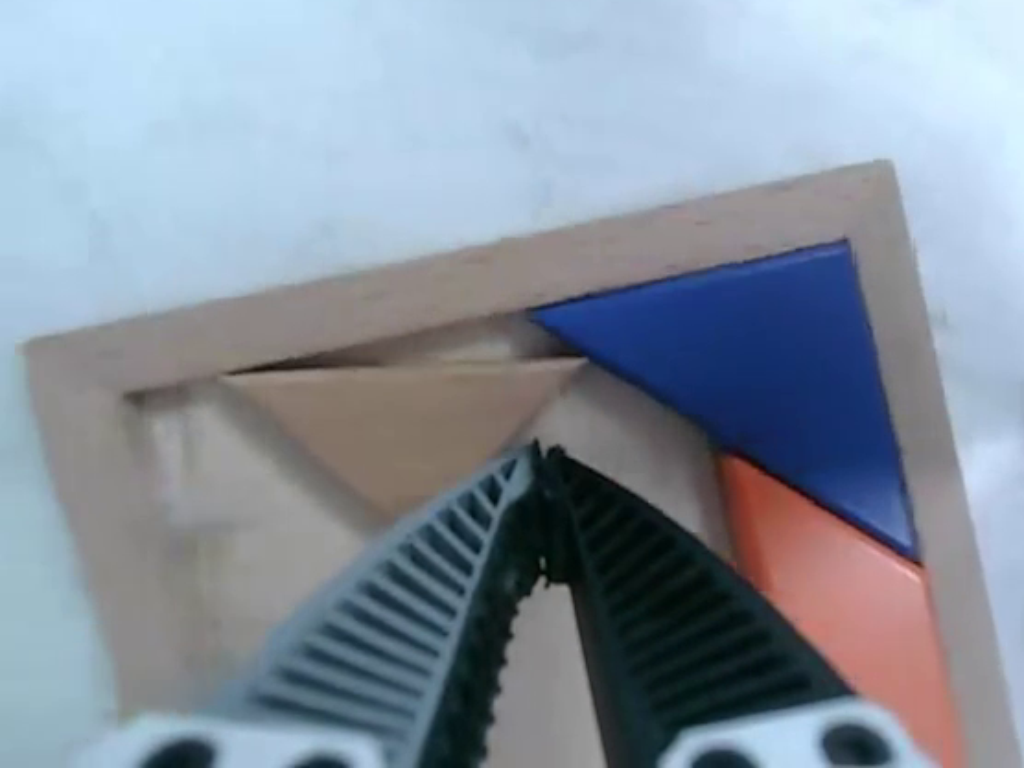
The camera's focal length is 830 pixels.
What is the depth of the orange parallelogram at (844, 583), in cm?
12.5
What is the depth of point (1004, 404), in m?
0.134
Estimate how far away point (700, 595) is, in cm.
9.5
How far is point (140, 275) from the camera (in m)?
0.114
